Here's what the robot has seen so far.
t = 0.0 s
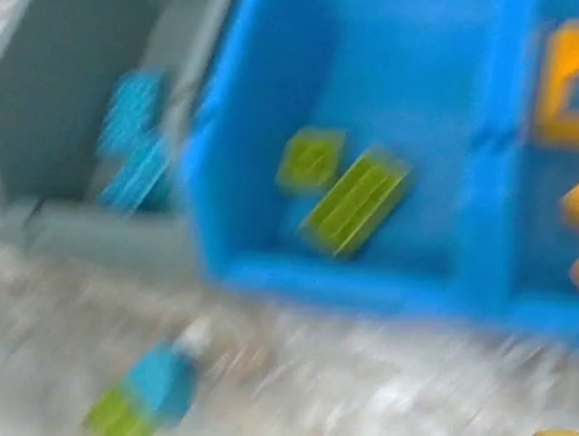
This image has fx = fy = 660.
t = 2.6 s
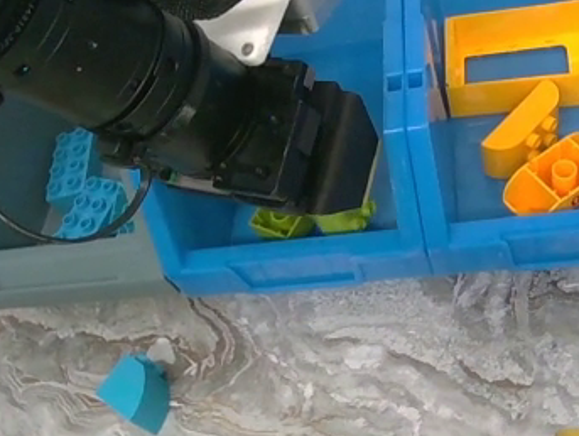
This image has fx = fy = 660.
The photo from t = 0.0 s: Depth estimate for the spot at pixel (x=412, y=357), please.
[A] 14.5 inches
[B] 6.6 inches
[A] 14.5 inches
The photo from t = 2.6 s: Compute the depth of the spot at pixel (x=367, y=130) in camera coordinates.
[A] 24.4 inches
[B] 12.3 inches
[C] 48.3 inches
[B] 12.3 inches
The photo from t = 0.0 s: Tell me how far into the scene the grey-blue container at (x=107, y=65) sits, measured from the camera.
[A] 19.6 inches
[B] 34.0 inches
[A] 19.6 inches
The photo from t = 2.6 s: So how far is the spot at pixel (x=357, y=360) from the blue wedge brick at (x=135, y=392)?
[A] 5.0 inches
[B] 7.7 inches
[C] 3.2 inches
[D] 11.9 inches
[A] 5.0 inches
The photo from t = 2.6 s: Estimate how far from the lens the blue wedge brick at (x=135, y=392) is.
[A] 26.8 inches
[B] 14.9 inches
[B] 14.9 inches
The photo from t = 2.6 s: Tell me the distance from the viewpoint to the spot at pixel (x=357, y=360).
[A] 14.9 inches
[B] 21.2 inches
[A] 14.9 inches
